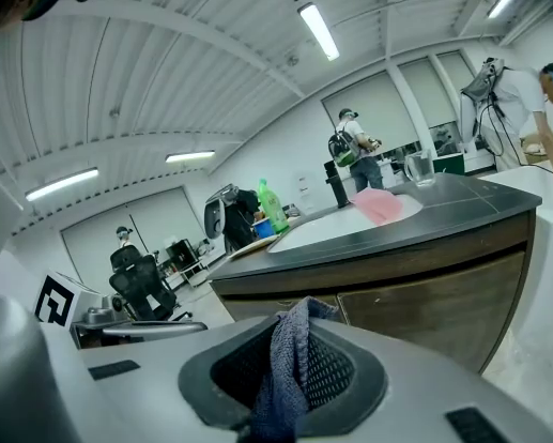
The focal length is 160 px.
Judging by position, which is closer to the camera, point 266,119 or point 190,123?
point 190,123

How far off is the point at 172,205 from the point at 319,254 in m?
4.949

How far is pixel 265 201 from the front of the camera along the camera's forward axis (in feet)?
2.195

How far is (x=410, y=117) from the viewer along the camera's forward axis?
2421 mm

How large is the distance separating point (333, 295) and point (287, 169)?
12.779ft

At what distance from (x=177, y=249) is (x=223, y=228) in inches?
107.58

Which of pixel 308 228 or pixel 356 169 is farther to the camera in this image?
pixel 356 169

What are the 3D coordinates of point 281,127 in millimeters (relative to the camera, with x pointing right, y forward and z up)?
(111, 3682, 2267)

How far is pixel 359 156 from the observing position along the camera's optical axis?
190.8cm

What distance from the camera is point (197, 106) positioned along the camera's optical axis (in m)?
2.315

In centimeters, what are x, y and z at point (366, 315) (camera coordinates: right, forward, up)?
(18.2, 26.8, -18.7)

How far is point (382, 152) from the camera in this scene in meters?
2.912

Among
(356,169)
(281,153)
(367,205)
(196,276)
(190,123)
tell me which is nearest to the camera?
(367,205)

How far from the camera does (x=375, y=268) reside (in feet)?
0.755

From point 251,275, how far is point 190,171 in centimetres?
535.4

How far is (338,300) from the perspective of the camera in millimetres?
289

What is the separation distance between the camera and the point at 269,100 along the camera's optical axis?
303.7 cm

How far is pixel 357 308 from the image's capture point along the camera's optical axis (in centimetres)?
27.4

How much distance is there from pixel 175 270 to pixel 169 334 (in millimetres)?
4390

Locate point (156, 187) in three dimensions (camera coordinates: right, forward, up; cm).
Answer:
(-321.5, 384.2, 96.0)

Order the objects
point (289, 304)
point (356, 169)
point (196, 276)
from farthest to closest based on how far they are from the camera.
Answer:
point (196, 276) > point (356, 169) > point (289, 304)

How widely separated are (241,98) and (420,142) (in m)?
3.590

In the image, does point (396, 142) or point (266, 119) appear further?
point (266, 119)
